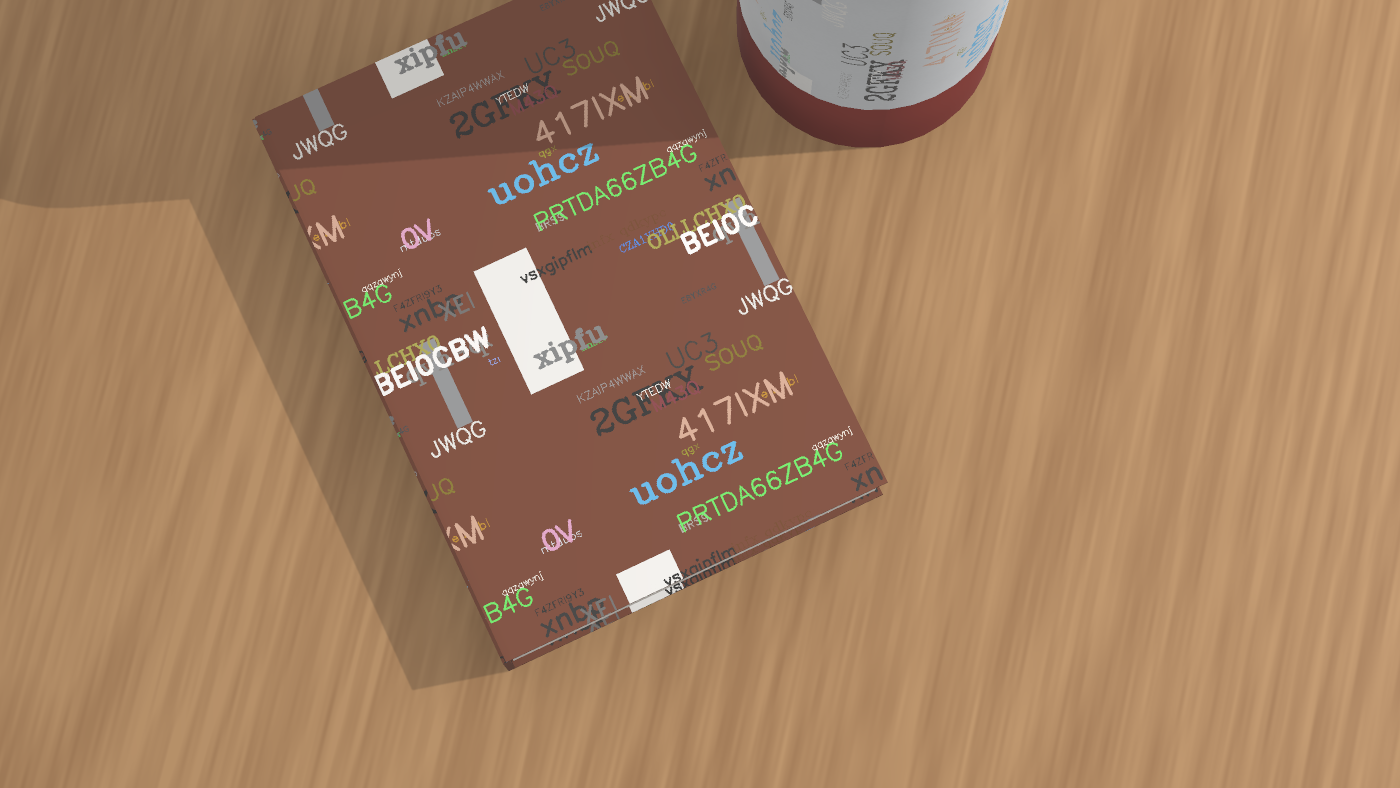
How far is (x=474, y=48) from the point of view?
817 millimetres

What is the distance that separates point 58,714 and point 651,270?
208 millimetres

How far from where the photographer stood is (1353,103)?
0.838 meters

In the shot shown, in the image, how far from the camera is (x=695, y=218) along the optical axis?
0.808 m

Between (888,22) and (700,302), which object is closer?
(888,22)

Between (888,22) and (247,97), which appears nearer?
(888,22)

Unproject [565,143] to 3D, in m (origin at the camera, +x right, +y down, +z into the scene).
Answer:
(-0.038, -0.071, 0.812)

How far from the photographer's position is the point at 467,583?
2.594ft

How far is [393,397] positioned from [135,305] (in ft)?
0.287

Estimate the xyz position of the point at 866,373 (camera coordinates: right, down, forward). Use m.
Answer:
(0.048, -0.006, 0.825)

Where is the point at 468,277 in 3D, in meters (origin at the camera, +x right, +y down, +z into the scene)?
(-0.065, -0.033, 0.805)

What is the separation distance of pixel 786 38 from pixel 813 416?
0.349ft

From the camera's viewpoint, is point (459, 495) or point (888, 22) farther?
point (459, 495)

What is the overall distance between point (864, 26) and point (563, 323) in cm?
13.3

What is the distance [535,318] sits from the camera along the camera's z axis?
0.803m

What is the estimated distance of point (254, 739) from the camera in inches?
31.75

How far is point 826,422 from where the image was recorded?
0.797 metres

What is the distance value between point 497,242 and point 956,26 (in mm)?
150

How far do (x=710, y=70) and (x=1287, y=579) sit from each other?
22.2 centimetres

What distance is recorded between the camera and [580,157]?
812mm

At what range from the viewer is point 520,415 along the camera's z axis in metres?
0.798
